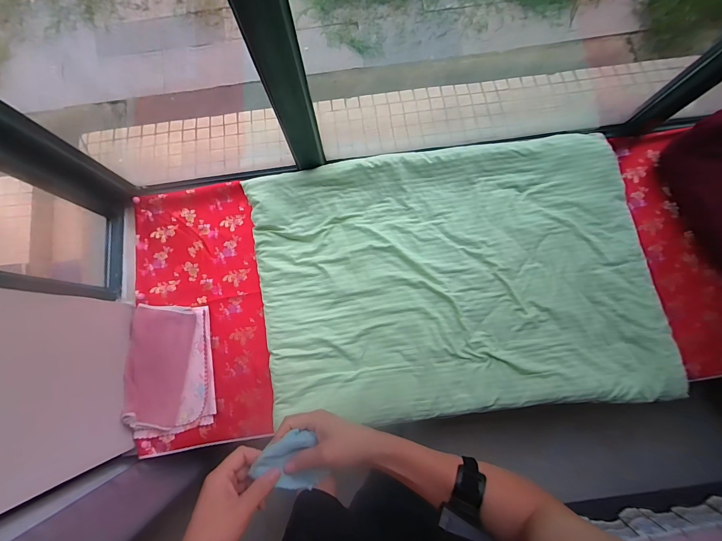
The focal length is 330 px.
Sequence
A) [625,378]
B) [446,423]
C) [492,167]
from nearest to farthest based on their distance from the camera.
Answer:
[625,378] < [492,167] < [446,423]

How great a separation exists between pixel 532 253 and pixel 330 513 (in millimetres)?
913

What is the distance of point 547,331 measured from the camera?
965 millimetres

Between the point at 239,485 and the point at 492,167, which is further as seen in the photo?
the point at 492,167

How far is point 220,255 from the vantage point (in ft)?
3.631

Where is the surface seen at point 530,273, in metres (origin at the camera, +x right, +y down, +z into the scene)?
(0.536, 0.008, 1.054)

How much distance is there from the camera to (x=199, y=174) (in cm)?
117.1

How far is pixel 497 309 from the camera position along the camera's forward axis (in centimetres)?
101.7

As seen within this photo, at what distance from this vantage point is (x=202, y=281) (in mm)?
1090

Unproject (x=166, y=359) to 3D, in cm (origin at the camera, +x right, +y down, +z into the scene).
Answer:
(-59.1, 27.1, 101.1)

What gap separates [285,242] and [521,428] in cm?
127.8

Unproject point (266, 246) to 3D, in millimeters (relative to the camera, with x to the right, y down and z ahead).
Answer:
(-303, -78, 1070)

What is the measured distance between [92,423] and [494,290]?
119.6cm

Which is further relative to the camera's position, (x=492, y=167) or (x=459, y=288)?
(x=492, y=167)

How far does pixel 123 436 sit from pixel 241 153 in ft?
3.114

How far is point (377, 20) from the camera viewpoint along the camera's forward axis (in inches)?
87.03

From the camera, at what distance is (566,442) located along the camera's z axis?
1355 mm

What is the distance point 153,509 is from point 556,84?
6.235 ft

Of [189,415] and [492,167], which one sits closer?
[189,415]

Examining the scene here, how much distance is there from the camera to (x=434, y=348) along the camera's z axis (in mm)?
999

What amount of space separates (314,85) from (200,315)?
5.800 feet

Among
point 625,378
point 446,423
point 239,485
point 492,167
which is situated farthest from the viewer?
point 446,423

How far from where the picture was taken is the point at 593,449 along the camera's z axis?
1.301 metres
